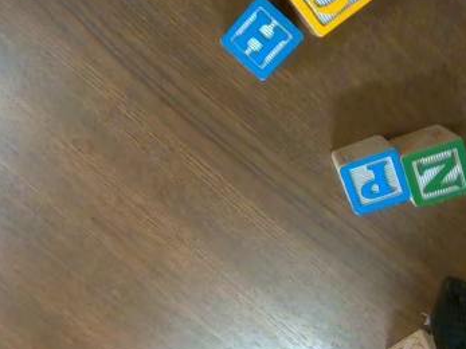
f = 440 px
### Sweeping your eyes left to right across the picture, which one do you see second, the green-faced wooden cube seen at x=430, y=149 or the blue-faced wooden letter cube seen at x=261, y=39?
the green-faced wooden cube

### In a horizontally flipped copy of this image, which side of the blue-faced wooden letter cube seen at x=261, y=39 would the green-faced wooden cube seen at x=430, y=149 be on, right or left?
left

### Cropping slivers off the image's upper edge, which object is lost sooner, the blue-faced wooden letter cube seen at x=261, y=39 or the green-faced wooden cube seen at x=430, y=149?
the blue-faced wooden letter cube

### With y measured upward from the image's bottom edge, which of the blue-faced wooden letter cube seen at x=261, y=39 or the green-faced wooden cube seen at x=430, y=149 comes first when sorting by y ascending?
the green-faced wooden cube

